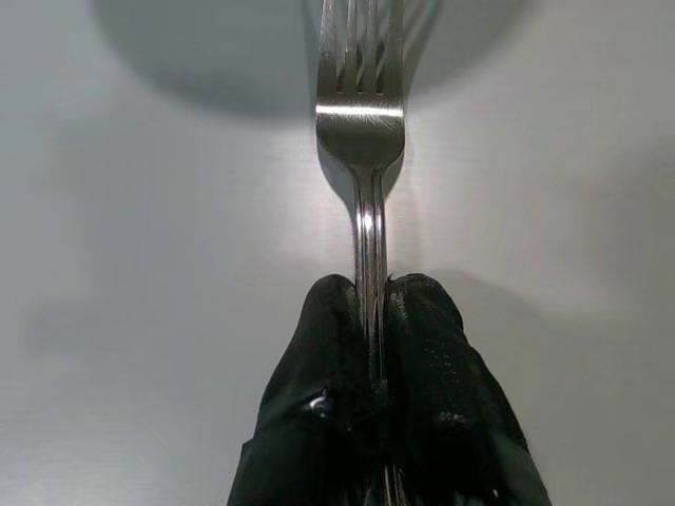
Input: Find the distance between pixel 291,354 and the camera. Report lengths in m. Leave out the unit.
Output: 0.07
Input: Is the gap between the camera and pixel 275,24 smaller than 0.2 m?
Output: Yes
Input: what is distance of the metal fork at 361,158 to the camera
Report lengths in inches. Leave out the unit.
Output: 4
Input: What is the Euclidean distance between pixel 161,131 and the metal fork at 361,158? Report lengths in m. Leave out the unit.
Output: 0.06
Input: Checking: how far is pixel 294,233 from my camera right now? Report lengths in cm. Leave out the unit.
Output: 11
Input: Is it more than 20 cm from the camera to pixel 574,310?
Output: No
